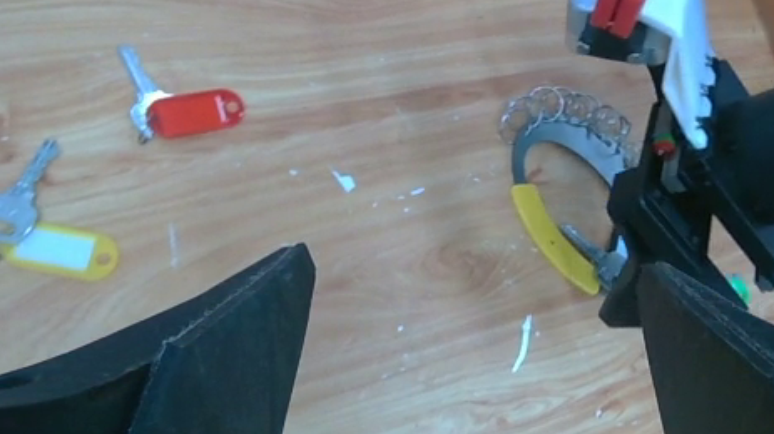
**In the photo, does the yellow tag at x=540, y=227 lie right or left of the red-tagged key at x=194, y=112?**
Right

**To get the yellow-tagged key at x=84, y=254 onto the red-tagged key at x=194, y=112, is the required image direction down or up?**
Up

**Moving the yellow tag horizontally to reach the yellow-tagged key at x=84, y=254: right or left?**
Left

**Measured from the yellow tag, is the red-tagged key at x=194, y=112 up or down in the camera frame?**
Up

